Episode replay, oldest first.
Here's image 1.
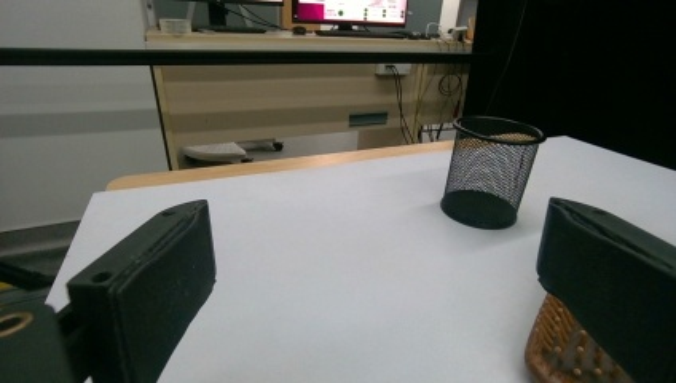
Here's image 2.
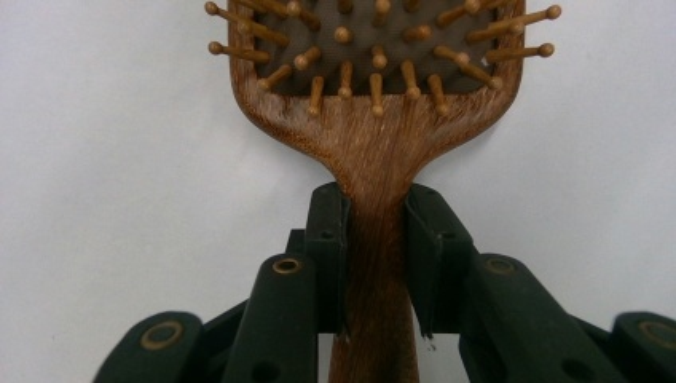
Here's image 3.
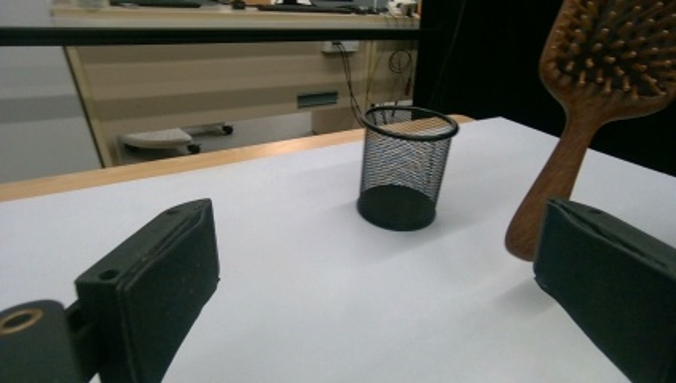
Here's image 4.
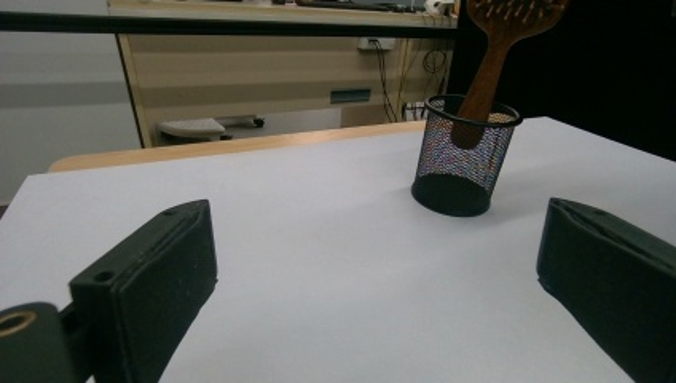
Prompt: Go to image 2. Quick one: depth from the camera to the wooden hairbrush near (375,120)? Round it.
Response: 8 centimetres

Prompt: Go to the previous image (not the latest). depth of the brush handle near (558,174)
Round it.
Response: 23 centimetres

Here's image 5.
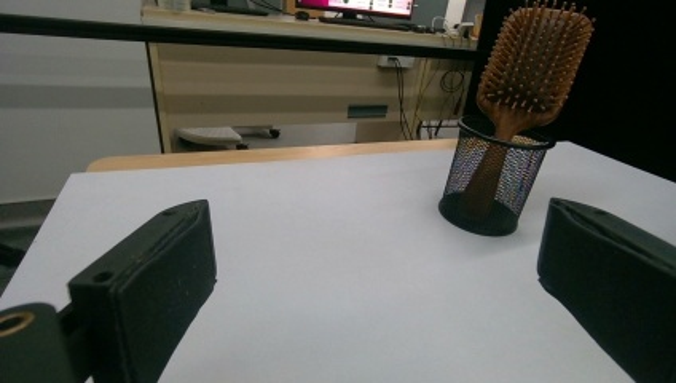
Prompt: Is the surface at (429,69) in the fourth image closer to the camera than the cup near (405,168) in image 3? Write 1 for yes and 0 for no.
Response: 0

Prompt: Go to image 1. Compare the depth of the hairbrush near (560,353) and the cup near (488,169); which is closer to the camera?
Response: the hairbrush

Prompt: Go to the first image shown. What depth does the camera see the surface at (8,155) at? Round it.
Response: 115 centimetres

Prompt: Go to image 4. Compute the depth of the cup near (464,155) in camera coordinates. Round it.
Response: 31 centimetres

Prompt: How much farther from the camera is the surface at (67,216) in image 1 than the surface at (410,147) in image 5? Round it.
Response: 69 centimetres

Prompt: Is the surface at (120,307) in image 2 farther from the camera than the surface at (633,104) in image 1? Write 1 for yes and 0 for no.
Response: 0

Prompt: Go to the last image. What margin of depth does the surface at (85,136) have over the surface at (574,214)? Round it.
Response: 114 centimetres

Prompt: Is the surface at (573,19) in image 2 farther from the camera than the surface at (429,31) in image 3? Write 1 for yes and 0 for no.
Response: 0

